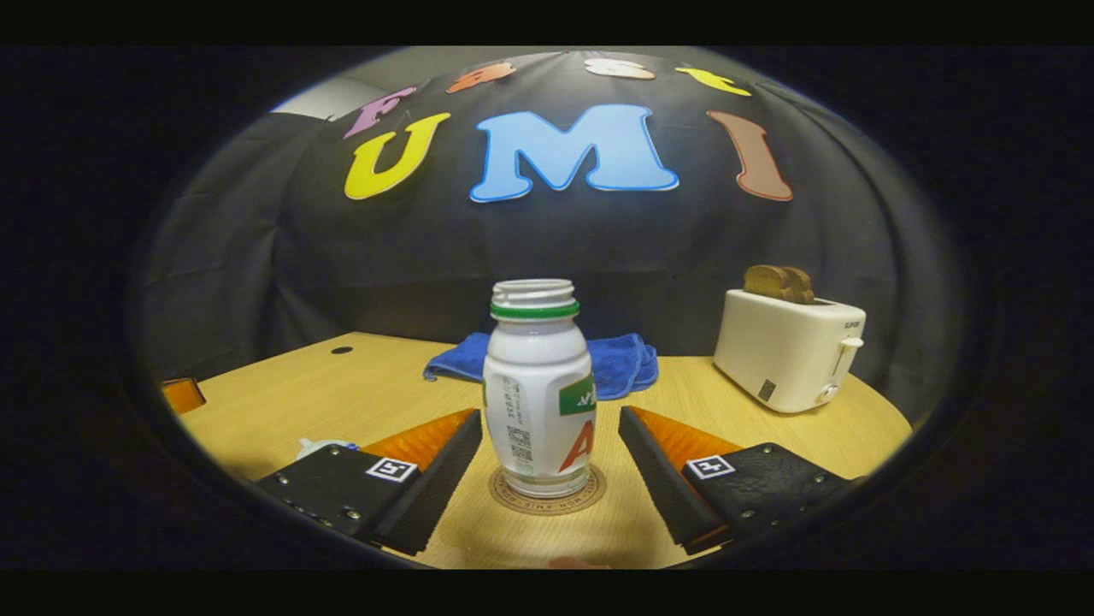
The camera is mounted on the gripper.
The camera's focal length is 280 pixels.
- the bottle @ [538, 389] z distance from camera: 12 cm
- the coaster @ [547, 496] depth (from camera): 16 cm
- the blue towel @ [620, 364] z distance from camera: 38 cm
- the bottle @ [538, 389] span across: 6 cm
